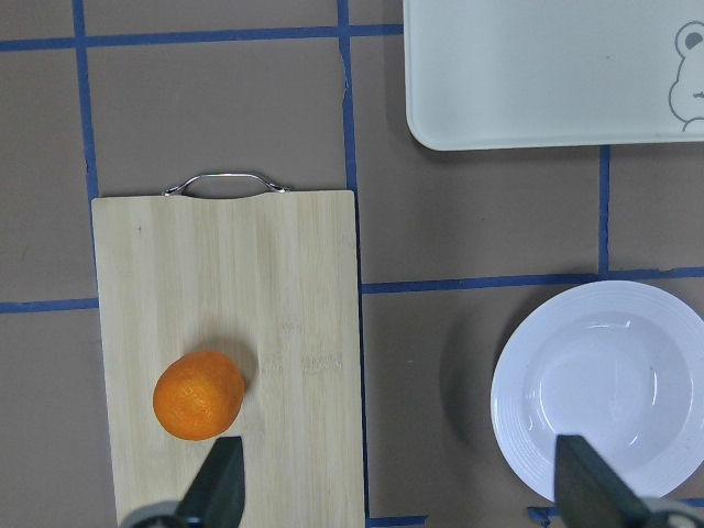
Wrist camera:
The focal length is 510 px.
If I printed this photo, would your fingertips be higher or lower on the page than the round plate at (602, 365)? Lower
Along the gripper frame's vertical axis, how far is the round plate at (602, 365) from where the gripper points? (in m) 0.077m down
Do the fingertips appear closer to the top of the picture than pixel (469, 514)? Yes
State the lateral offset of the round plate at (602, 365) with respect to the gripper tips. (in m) 0.231m to the right
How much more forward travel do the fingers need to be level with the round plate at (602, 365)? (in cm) Approximately 33.4cm
